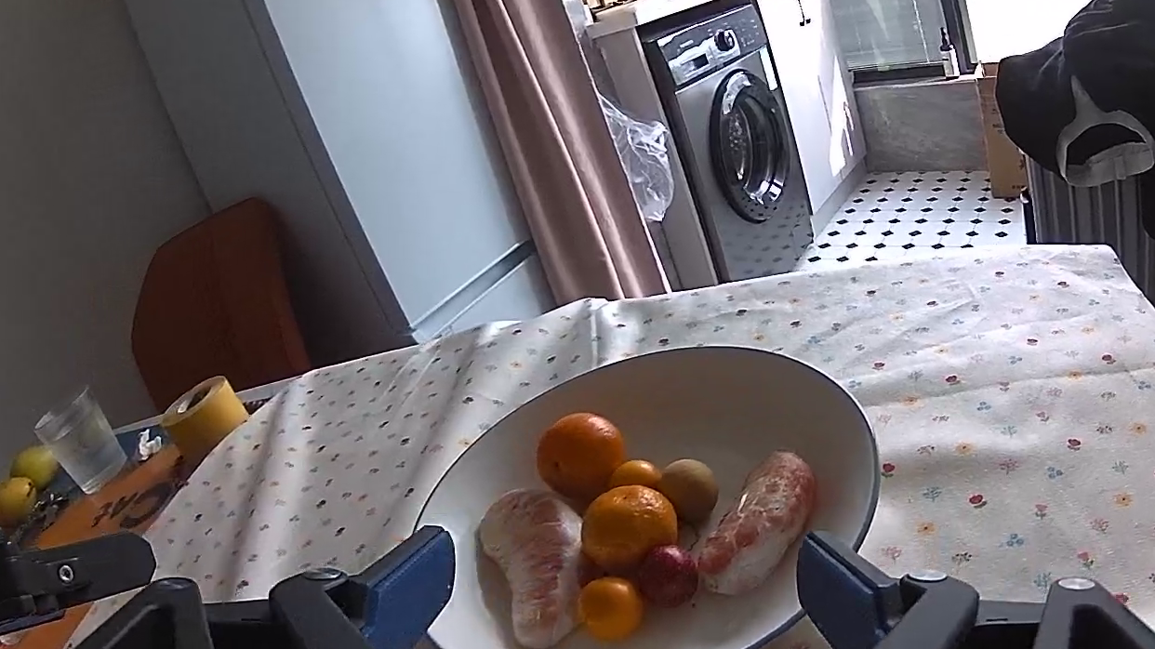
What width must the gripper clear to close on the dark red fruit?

About 2.4 centimetres

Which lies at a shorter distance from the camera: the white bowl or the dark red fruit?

The dark red fruit

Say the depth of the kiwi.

About 29.5 centimetres

